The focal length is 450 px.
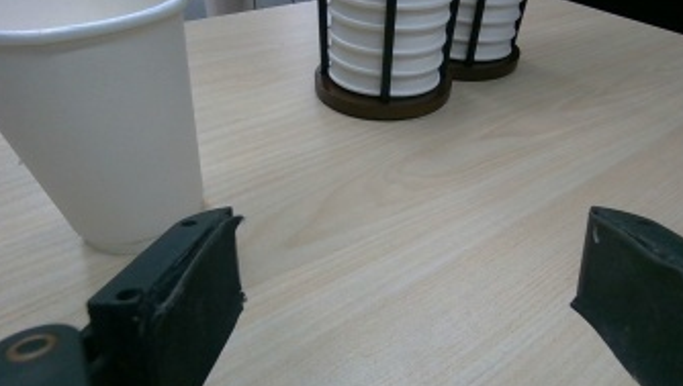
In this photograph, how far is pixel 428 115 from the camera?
1.045 feet

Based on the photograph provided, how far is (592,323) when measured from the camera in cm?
9.1

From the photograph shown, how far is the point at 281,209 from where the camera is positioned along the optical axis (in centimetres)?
24.0

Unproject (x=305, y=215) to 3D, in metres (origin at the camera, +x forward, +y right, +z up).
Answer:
(0.236, -0.018, -0.012)

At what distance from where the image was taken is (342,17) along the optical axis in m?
0.29

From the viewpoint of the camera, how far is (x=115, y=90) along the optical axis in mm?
162

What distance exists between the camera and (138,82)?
6.53 inches

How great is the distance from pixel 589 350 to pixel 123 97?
20.2 cm

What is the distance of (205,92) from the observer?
34.5cm

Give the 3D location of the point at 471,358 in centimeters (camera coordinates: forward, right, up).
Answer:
(16.9, 5.1, -6.5)

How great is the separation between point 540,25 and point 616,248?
1.557 feet

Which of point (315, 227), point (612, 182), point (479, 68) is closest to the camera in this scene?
point (315, 227)

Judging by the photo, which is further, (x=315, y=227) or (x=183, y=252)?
(x=315, y=227)

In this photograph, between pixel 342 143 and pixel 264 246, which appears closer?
pixel 264 246

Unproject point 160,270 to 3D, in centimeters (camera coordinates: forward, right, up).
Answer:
(7.4, -2.9, -1.3)

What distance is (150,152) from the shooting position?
18.5 cm

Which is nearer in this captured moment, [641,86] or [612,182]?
[612,182]

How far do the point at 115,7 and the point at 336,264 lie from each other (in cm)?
15.4

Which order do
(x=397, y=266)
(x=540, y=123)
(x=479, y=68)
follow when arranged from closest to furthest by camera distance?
(x=397, y=266)
(x=540, y=123)
(x=479, y=68)

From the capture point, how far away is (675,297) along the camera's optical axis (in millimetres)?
67

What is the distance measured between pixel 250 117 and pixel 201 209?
0.10 metres

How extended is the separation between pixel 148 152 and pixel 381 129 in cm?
16.1

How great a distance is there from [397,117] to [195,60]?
0.640 feet
